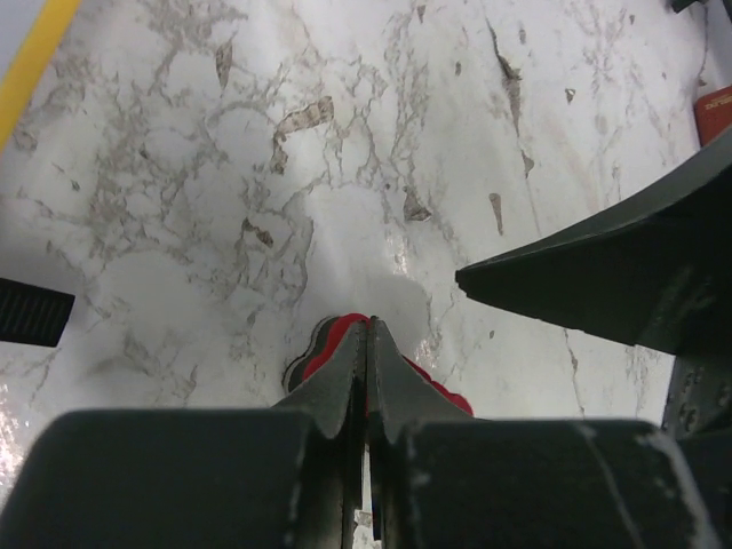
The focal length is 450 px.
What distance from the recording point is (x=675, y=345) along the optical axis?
14.8cm

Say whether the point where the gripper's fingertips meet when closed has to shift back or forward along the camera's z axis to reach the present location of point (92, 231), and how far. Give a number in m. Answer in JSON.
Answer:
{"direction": "back", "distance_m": 0.019}

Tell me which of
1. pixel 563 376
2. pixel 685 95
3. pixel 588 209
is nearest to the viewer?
pixel 563 376

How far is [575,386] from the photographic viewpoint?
9.40 inches

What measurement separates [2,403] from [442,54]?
0.687ft

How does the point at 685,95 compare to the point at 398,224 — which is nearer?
the point at 398,224

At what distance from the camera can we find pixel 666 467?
1.29 inches

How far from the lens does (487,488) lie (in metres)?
0.031

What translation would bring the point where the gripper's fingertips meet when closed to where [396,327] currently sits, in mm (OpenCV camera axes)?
(11, 2, 33)

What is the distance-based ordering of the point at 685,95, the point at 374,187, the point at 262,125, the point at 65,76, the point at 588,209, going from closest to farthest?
the point at 65,76, the point at 262,125, the point at 374,187, the point at 588,209, the point at 685,95

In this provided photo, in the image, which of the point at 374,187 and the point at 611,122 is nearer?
the point at 374,187

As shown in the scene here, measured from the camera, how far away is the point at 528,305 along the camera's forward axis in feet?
0.550

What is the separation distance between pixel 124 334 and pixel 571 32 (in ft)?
0.924

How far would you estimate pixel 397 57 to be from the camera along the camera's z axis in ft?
0.635

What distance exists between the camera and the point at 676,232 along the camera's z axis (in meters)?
0.116

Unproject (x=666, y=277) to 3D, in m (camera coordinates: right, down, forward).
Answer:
(0.084, 0.000, 0.127)

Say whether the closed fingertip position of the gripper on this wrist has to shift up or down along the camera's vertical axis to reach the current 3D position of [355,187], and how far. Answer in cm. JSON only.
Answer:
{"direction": "up", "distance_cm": 5.4}

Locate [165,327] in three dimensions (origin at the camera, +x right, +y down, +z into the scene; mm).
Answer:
(-64, 16, 139)

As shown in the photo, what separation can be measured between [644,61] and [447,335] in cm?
25.5

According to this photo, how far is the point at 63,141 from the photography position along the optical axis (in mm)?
129

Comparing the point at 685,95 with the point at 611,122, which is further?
the point at 685,95

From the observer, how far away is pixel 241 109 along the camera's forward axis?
0.157 meters

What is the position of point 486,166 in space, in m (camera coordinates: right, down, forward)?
(0.055, -0.053, 0.217)

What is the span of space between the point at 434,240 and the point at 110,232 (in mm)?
123

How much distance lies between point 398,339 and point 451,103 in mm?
112

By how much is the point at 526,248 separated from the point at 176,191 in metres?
0.117

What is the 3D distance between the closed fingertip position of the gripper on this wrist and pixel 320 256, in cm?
3.6
